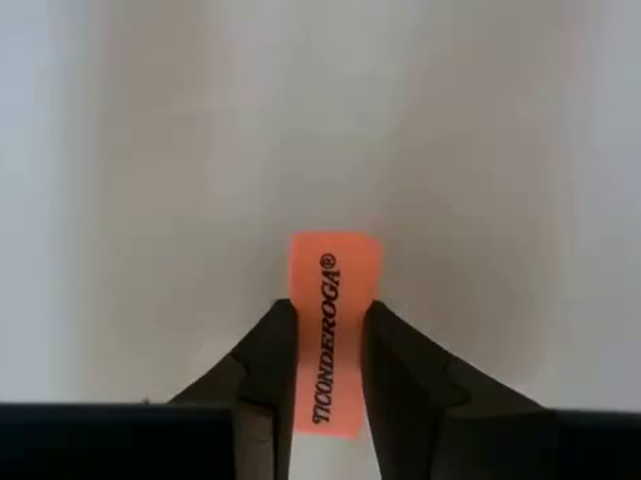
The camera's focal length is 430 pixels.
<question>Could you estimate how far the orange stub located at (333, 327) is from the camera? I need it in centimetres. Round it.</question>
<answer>10 centimetres</answer>
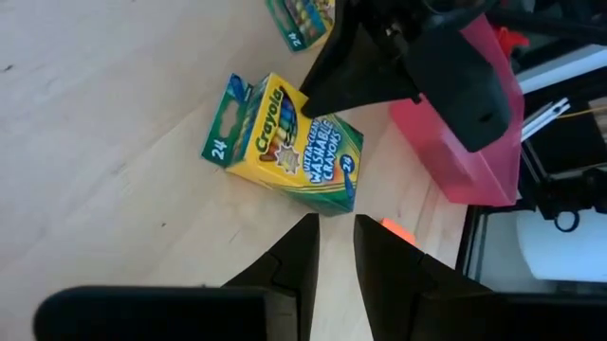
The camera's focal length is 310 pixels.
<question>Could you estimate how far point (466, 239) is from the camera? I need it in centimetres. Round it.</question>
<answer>41 centimetres</answer>
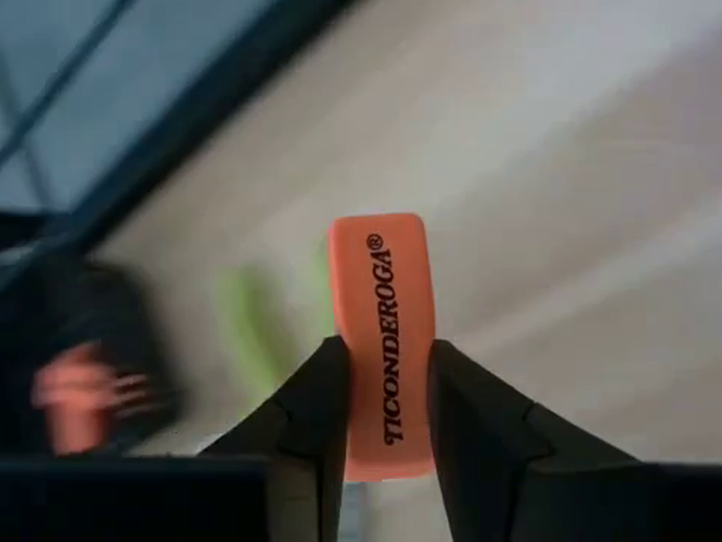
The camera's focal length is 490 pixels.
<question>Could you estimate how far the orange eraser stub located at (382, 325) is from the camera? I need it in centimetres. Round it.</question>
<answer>10 centimetres</answer>
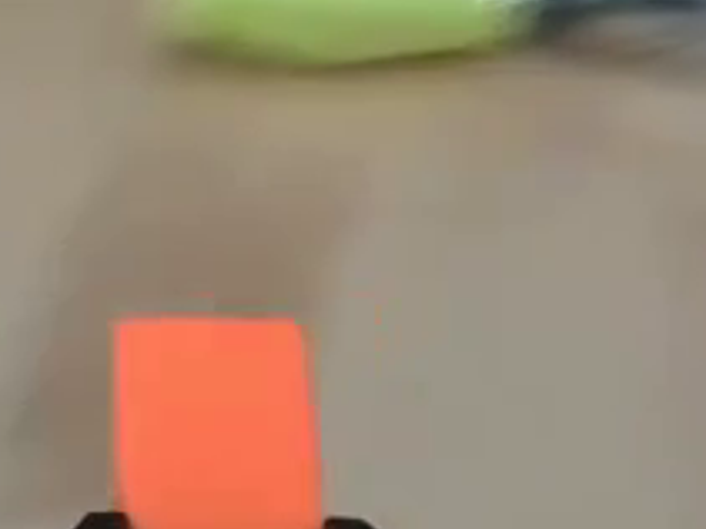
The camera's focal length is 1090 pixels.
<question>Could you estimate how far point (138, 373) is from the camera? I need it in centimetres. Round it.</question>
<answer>11 centimetres</answer>
